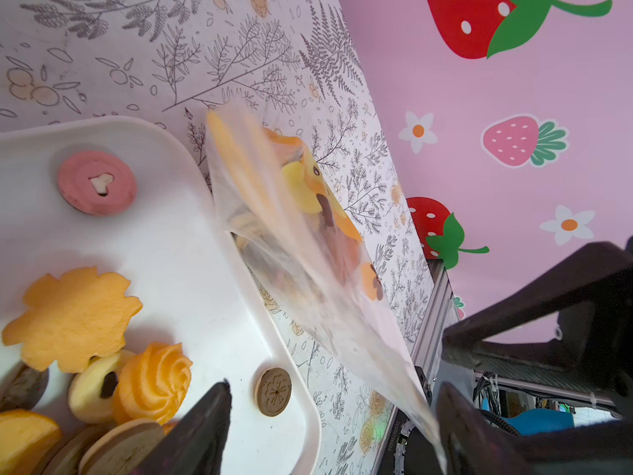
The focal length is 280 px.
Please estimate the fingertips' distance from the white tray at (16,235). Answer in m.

approx. 0.149 m

